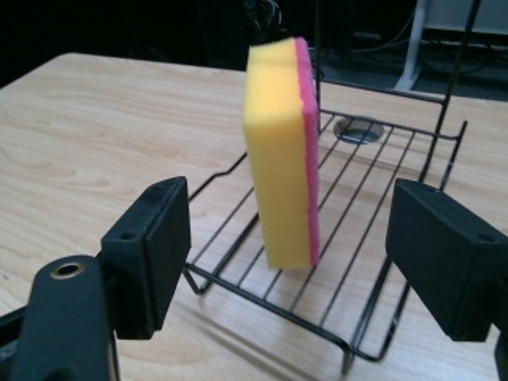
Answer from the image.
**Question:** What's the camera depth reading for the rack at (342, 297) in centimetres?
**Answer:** The rack at (342, 297) sits about 22.6cm away.

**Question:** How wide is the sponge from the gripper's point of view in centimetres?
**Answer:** That'd be about 2.9cm.

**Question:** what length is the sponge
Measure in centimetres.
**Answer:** Roughly 12.4cm at its longest.

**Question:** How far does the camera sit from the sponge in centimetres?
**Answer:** Close to 13.6cm.

